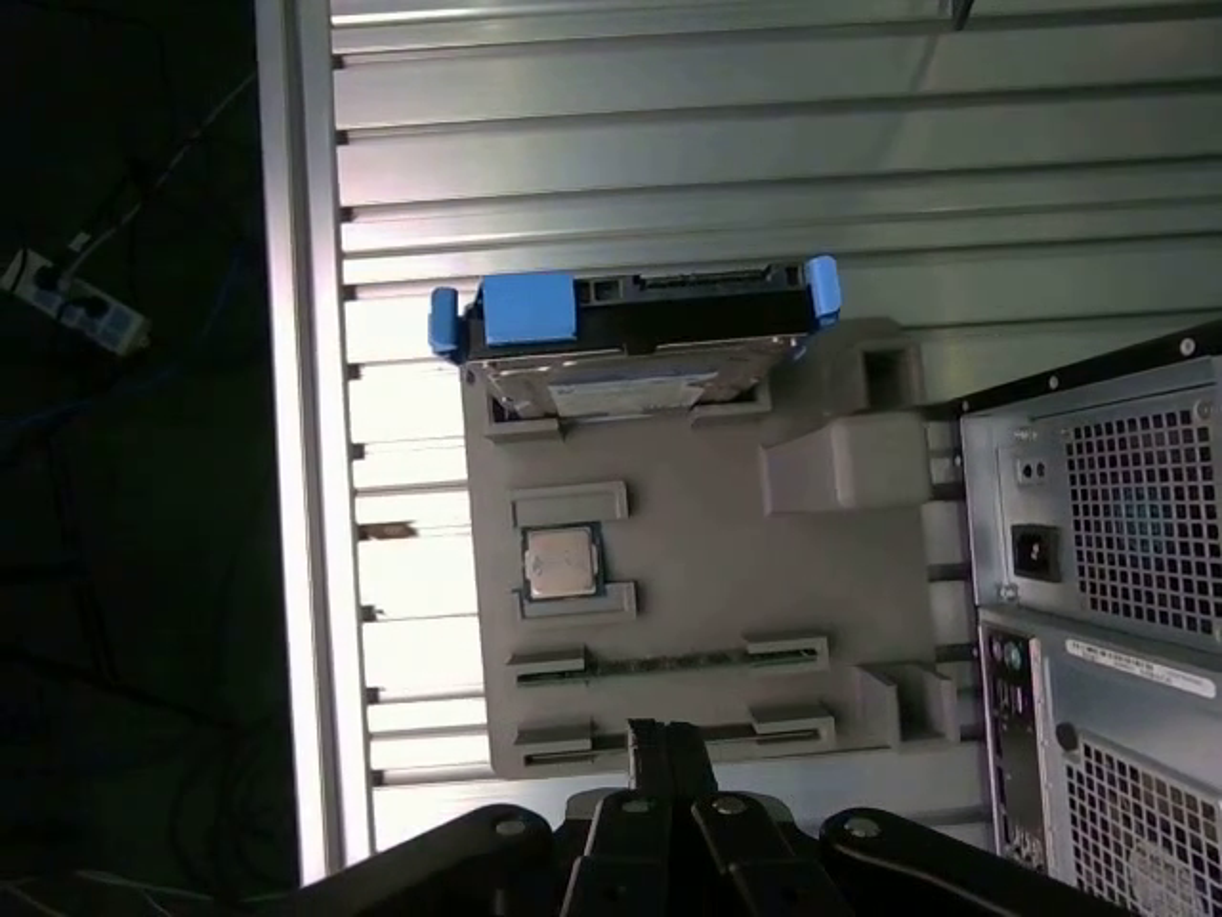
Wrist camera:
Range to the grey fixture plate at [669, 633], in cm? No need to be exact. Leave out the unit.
36
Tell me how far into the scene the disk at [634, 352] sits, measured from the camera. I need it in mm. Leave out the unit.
220
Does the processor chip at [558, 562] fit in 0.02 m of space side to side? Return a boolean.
false
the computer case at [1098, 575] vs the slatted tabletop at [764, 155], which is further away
slatted tabletop
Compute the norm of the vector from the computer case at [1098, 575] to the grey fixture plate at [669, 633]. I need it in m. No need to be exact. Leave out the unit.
0.18
